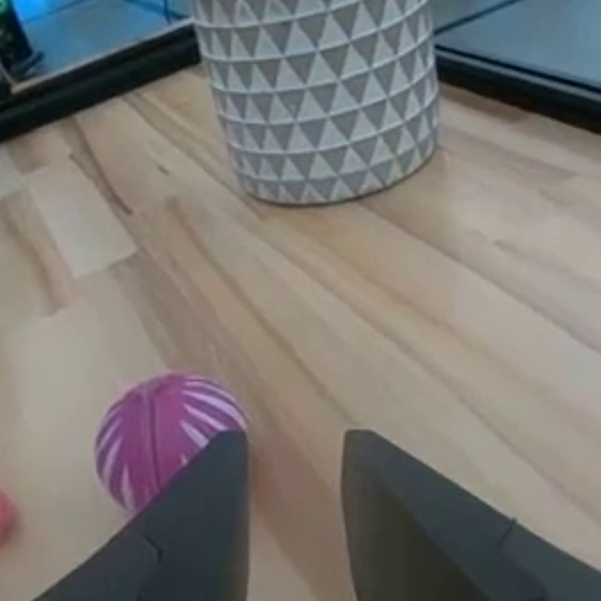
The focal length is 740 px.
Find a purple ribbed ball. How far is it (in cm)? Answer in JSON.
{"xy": [167, 435], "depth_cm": 25.3}
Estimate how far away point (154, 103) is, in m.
0.65
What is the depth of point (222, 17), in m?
0.38
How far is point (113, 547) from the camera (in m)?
0.07
